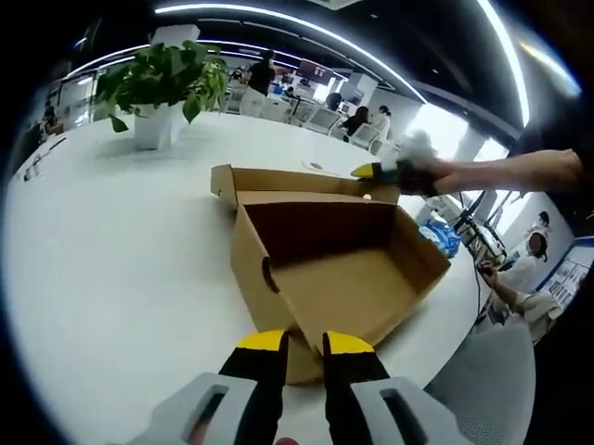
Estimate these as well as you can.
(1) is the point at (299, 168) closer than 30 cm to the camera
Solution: No
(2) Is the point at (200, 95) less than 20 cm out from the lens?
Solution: No
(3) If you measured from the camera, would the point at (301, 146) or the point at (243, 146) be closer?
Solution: The point at (243, 146)
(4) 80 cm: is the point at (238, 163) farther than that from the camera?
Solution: No
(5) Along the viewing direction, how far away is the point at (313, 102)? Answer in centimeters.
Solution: Approx. 260.4 cm
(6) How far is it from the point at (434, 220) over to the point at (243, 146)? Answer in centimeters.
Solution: Approx. 61.8 cm
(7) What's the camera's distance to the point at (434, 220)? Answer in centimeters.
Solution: Approx. 50.9 cm
